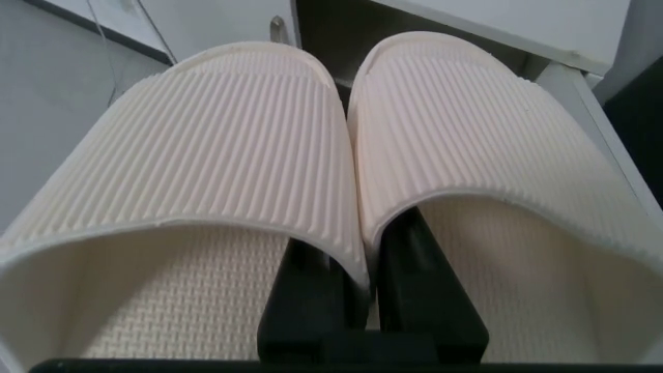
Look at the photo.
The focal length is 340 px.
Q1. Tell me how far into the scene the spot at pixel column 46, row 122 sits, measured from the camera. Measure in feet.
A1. The depth is 4.5ft.

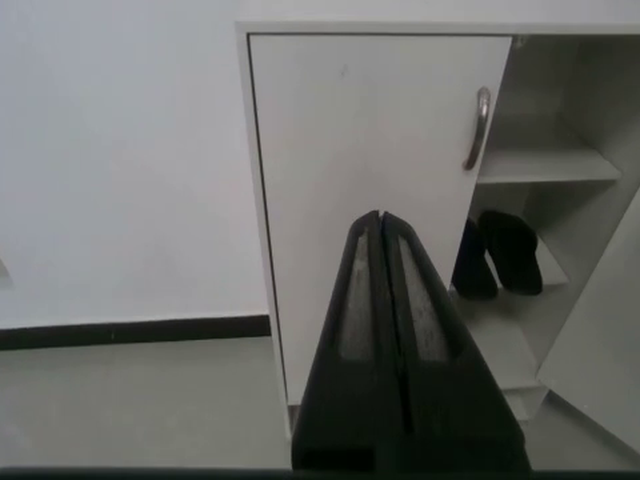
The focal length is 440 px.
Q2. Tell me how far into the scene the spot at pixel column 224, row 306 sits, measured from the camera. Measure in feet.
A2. The depth is 3.4ft.

